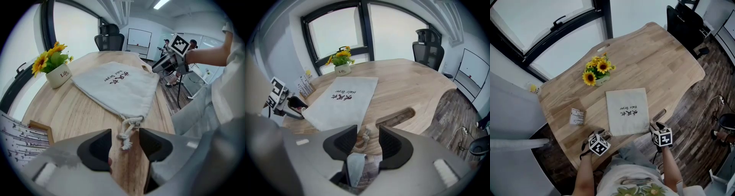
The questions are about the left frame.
Please verify whether the lens is less than 10 cm from the surface at (93,73). -> No
Please compute the straight-line distance between the surface at (142,51) and the knotted drawstring @ (126,132). I need it in centimeters. -> Approx. 395.6 cm
Hey, which is nearer the camera, the surface at (129,77) or the knotted drawstring @ (126,132)? -> The knotted drawstring @ (126,132)
how far is it the surface at (118,144) to the surface at (75,108)
I need it in centimeters. -> Approx. 13.0 cm
